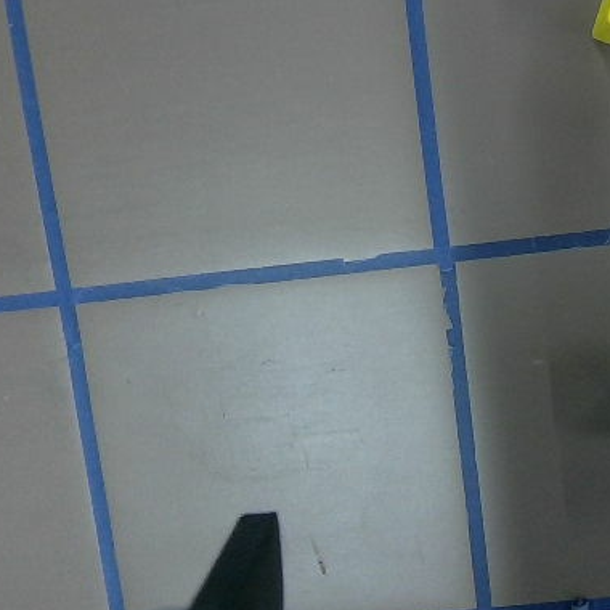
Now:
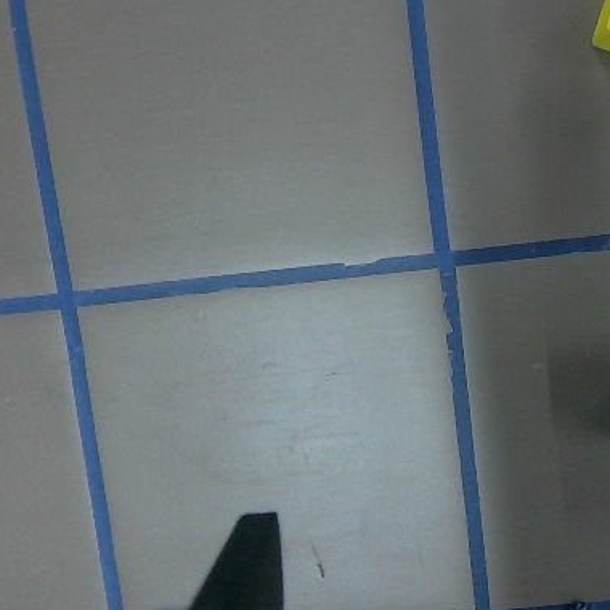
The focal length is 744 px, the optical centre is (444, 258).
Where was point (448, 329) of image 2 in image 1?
[448, 325]
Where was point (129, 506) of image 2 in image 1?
[129, 503]
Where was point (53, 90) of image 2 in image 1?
[50, 86]
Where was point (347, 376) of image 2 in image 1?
[347, 372]
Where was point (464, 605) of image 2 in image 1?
[466, 602]
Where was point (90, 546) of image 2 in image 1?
[91, 544]
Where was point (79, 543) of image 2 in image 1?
[79, 540]
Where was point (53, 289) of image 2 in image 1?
[52, 286]
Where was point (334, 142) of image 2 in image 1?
[333, 137]
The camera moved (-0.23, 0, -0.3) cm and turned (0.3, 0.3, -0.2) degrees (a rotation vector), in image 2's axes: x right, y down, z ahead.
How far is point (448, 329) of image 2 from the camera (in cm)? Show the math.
In image 1: (448, 325)
Lens distortion: small
Corrected for the turn = (448, 325) rotated by (-0.3, -0.3, 0.2) degrees = (444, 329)
Parallax in x = 444 - 448 = -4 px, too small to triangulate
Depth by eye ≈ 46.9 cm
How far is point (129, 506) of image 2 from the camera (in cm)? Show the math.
In image 1: (129, 503)
Lens distortion: small
Corrected for the turn = (129, 503) rotated by (-0.3, -0.3, 0.2) degrees = (123, 507)
Parallax in x = 123 - 129 = -6 px, too small to triangulate
Depth by eye ≈ 48.3 cm
